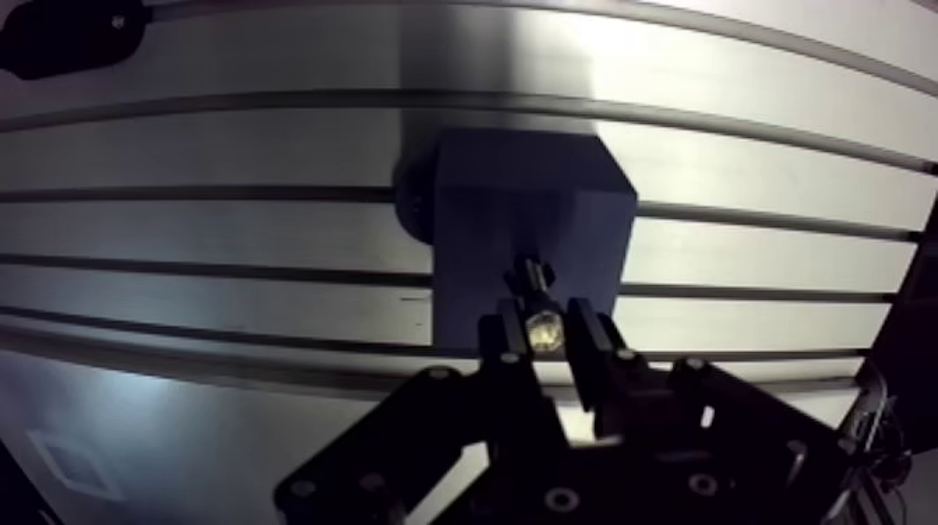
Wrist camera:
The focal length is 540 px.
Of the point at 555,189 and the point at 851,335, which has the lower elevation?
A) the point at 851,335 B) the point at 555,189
A) the point at 851,335
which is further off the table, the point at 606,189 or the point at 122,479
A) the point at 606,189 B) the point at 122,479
A) the point at 606,189
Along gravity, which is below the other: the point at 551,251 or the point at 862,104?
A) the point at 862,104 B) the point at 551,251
A) the point at 862,104
